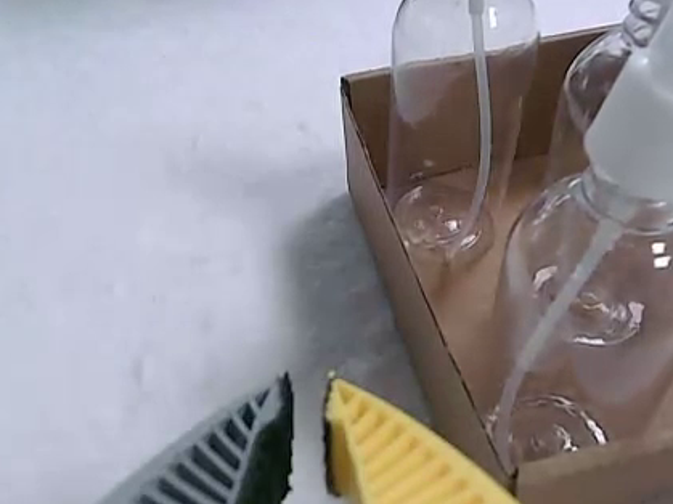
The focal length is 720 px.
### How far does the box wall at (397,286) lie from the point of view of this shot, in inches?
The distance between the lens and the box wall at (397,286) is 9.7 in.

### Of the two, the surface at (57,40) and the surface at (632,405), which one is farther back?
In terms of distance to the camera, between the surface at (57,40) and the surface at (632,405) the larger belongs to the surface at (57,40).

### Is it the case that the surface at (124,390) lies farther from the camera than the surface at (161,76)? Yes or no?
no

